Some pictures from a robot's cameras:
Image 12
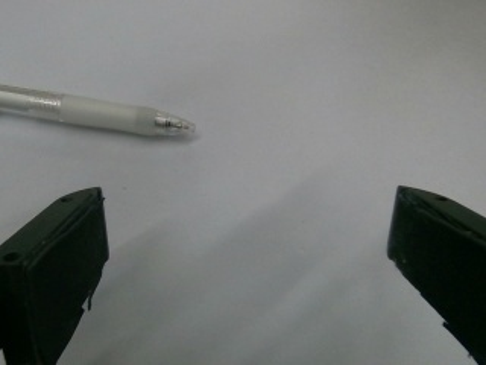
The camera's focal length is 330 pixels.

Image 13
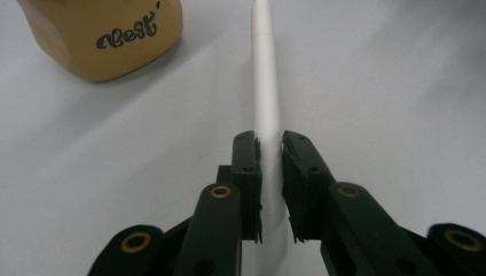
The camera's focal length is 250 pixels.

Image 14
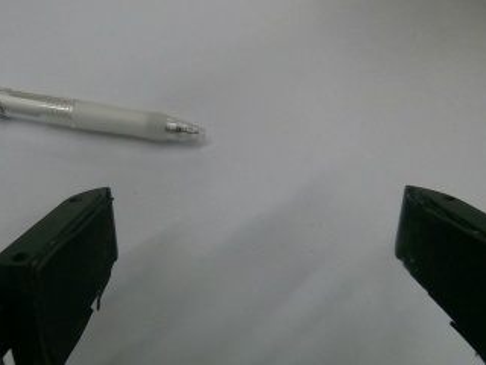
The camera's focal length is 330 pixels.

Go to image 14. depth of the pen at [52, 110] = 13.0cm
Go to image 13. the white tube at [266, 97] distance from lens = 9.9cm
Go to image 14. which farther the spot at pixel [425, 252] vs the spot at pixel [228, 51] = the spot at pixel [228, 51]
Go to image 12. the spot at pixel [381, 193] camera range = 14.2cm
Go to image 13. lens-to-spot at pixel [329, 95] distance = 16.6cm
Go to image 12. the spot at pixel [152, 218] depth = 12.1cm
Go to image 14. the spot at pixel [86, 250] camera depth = 7.3cm
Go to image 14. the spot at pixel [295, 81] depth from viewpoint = 16.7cm
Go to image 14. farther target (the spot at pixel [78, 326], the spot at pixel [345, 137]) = the spot at pixel [345, 137]
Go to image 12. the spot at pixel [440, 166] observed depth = 15.3cm
